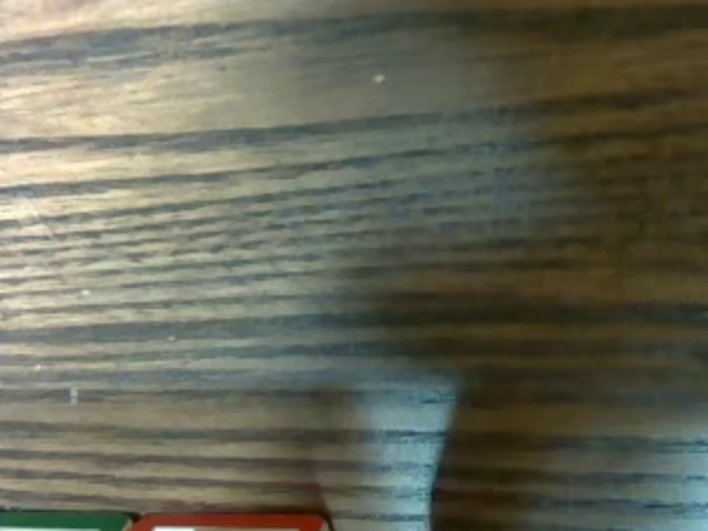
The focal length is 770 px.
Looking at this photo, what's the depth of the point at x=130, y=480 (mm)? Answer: approximately 111 mm
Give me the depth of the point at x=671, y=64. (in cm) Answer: approximately 6.7 cm
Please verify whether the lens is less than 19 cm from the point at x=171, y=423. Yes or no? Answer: yes
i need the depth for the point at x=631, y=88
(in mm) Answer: approximately 69 mm
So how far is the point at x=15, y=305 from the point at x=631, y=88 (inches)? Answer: approximately 3.2 in
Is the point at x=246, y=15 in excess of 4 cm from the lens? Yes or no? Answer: yes
